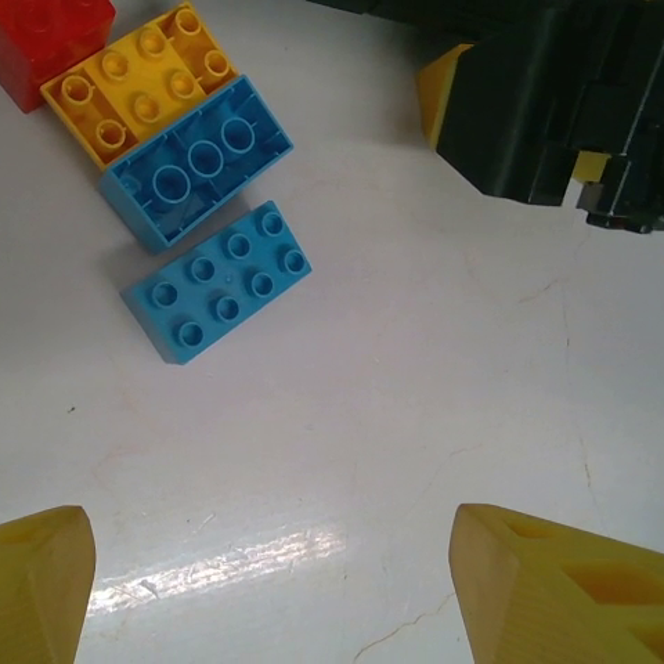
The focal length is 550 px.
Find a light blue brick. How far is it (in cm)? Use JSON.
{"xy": [222, 281], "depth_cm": 19.2}
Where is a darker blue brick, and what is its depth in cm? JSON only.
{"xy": [195, 165], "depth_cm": 19.1}
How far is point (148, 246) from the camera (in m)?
0.192
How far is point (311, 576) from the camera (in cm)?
22.8
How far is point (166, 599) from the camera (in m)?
0.201
